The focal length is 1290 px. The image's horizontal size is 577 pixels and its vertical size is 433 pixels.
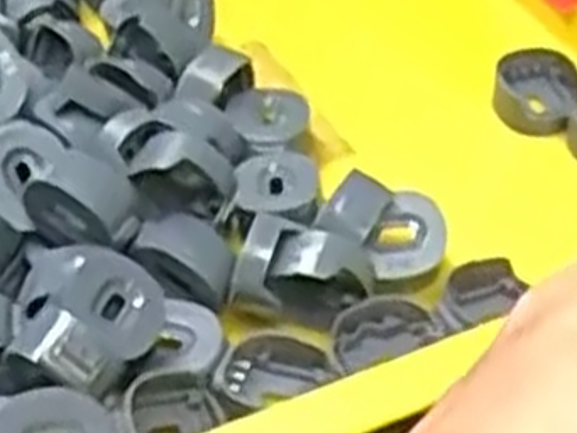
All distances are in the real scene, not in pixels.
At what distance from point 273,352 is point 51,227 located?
6.5 centimetres

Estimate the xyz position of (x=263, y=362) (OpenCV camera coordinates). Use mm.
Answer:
(-6, 36, 320)

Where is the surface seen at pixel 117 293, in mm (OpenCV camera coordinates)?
(-40, 18, 306)

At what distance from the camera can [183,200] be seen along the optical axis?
0.341 m

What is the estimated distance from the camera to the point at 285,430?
270 millimetres

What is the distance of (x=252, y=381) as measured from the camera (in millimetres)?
316

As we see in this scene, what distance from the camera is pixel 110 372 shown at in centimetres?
29.5

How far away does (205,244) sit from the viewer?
336mm

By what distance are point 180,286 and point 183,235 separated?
0.52 inches

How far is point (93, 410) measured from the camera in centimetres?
28.8

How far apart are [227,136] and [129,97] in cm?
3.5

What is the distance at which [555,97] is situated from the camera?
15.46 inches

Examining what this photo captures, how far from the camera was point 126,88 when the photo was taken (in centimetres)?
37.8

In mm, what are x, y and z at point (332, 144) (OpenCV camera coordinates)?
(13, -22, 388)

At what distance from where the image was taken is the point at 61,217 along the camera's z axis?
330 mm
